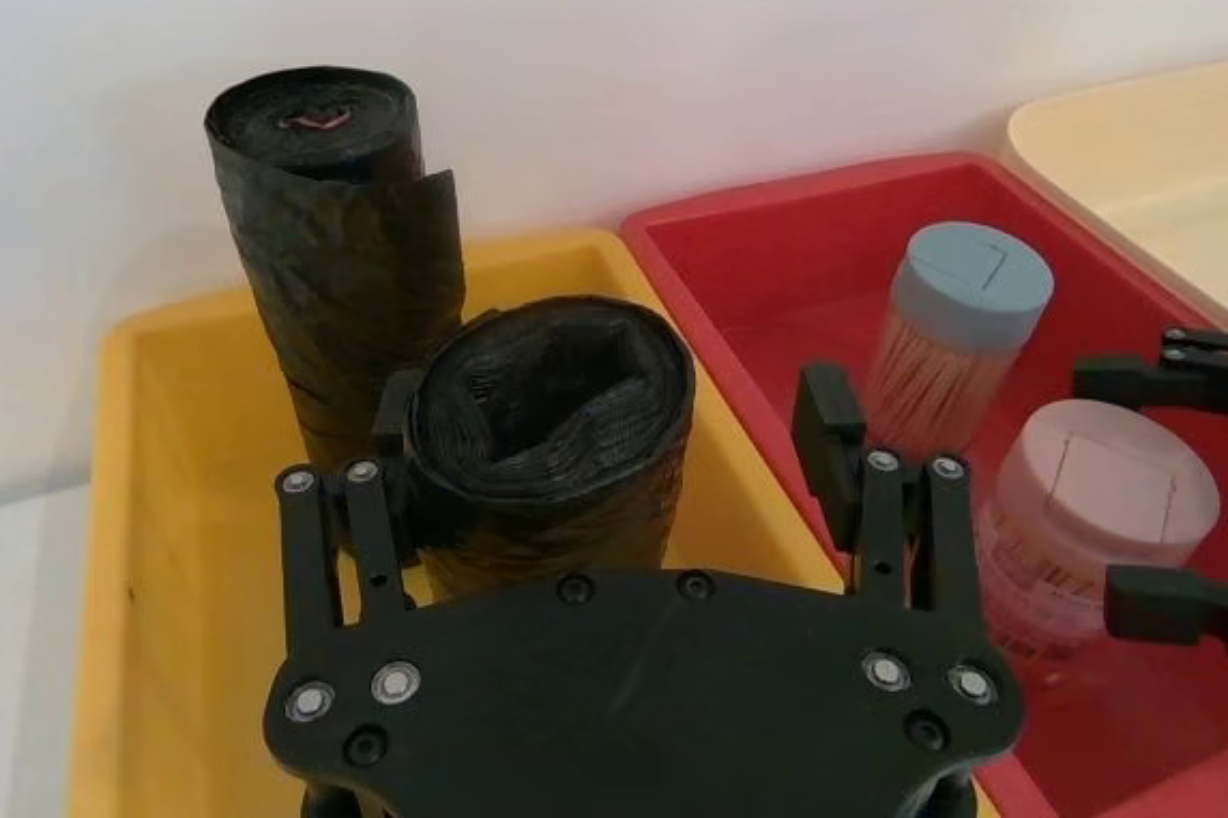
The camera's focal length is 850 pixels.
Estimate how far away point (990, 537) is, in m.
0.251
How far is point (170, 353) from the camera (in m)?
0.273
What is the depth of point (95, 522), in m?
0.224
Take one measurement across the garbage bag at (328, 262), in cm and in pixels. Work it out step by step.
Real span ≈ 5.4 cm
Edge pixels: (251, 289), (456, 219)
Span in the image = √((456 − 251)² + (289 − 219)²) = 217 px
